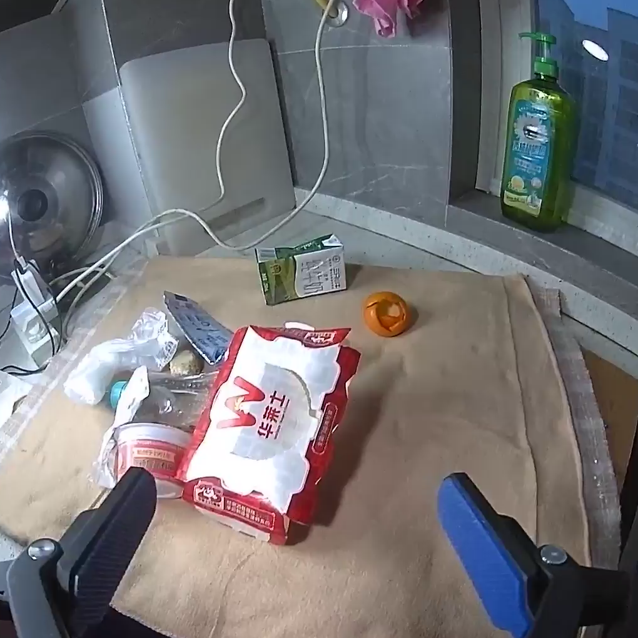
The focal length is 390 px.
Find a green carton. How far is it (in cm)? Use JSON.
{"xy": [307, 269], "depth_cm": 46.5}
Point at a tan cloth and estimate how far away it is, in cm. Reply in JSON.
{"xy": [362, 619], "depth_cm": 22.1}
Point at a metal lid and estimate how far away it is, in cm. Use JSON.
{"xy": [39, 179], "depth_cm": 55.2}
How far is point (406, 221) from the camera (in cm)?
57.1
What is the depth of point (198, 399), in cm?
37.2
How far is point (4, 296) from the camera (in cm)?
62.5
